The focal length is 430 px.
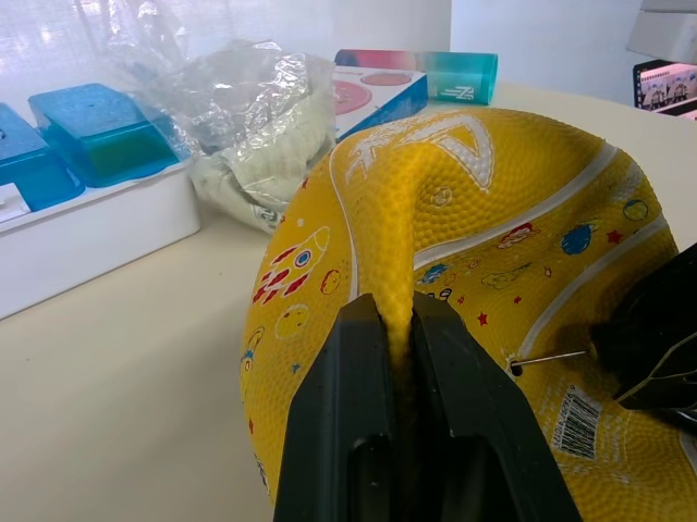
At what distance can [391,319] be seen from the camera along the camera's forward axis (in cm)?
7.9

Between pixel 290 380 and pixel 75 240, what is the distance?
0.840ft

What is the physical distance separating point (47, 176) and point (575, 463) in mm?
334

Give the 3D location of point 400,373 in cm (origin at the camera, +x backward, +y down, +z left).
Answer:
(-7.6, 2.0, -0.9)

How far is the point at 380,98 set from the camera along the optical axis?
1.517 feet

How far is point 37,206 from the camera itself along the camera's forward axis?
0.27 meters

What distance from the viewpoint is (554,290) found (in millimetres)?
165

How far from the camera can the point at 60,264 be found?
0.966ft

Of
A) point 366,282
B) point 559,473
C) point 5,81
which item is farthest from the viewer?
point 5,81

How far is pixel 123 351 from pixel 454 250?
228 millimetres

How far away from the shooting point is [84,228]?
0.30m

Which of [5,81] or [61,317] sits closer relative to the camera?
[61,317]

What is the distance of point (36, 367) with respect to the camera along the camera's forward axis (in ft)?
0.84

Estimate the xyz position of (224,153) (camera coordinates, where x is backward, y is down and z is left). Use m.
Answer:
(-0.315, -0.080, 0.091)

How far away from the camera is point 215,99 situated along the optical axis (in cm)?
31.0

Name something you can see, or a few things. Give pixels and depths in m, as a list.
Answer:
- ball (457,218): 0.114 m

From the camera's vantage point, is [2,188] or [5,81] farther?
[5,81]

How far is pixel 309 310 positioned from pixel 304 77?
281 mm
